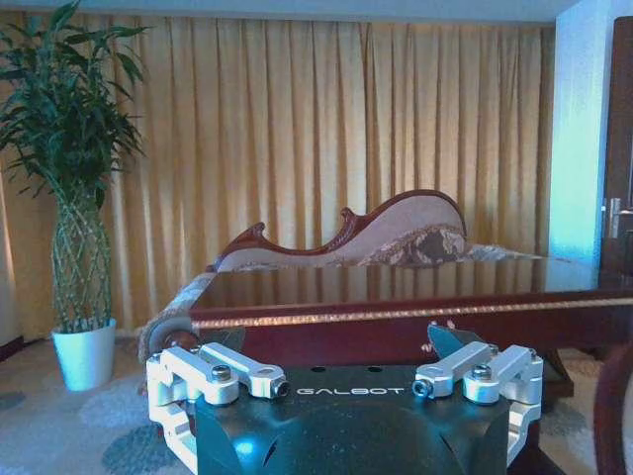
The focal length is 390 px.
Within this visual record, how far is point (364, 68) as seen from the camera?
116.88 inches

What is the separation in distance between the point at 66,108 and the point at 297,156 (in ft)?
4.91

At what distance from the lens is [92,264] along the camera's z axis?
2195mm

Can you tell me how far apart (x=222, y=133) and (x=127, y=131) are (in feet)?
2.34

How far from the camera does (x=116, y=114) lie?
2250 millimetres

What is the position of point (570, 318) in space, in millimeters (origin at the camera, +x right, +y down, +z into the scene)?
(633, 190, 970)

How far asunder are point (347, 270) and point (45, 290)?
2.62m

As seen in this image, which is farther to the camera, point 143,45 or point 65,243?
point 143,45

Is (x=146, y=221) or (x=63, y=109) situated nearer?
(x=63, y=109)

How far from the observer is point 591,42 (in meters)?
2.39

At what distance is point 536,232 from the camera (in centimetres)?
325.3

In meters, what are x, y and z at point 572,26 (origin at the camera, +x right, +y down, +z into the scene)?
(1.682, -1.433, 2.559)

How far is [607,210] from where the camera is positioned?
2311mm

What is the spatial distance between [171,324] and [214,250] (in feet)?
4.78

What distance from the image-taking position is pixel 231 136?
2900mm

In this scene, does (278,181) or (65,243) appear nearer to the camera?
(65,243)

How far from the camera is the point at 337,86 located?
115.94 inches

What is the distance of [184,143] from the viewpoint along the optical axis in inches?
112.81

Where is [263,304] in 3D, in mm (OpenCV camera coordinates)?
(-128, 145, 918)

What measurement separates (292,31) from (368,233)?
63.96 inches

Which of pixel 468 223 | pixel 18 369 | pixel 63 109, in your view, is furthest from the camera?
pixel 468 223

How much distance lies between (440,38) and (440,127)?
0.68 meters

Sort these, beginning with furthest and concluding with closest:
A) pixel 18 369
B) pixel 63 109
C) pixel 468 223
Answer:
1. pixel 468 223
2. pixel 18 369
3. pixel 63 109
